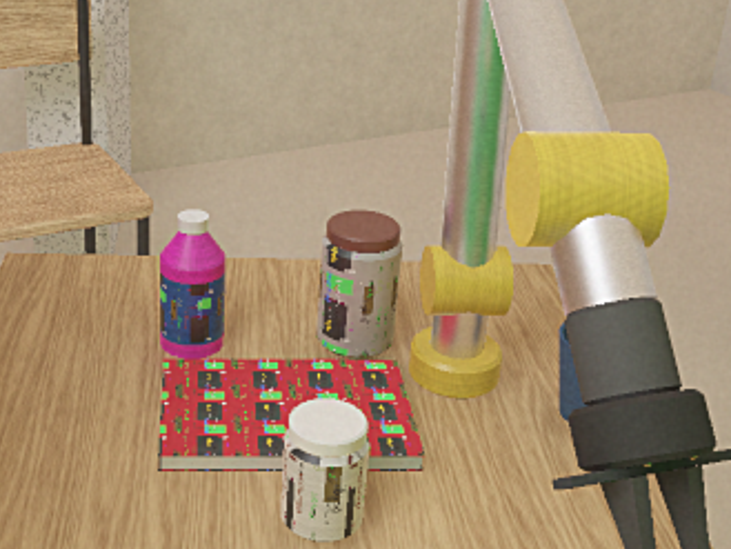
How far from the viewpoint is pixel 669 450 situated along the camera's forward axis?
1.956ft

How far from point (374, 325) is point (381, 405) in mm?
106

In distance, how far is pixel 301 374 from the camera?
1.07m

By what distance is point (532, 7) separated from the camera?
30.53 inches

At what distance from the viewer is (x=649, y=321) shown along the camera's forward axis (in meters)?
0.62

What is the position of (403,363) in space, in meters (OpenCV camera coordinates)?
(0.037, 0.089, 1.131)

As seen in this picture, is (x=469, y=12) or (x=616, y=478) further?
(x=469, y=12)

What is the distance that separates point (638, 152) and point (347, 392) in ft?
1.57

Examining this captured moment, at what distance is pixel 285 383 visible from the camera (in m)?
1.05

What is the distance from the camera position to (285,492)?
0.88m

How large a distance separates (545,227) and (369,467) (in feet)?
1.32

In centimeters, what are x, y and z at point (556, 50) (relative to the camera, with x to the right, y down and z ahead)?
(12.4, -14.6, 73.1)

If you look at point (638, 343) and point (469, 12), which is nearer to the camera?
point (638, 343)

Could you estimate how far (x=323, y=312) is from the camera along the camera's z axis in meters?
1.12

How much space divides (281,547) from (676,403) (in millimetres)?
382

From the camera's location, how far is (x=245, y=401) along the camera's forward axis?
40.13 inches
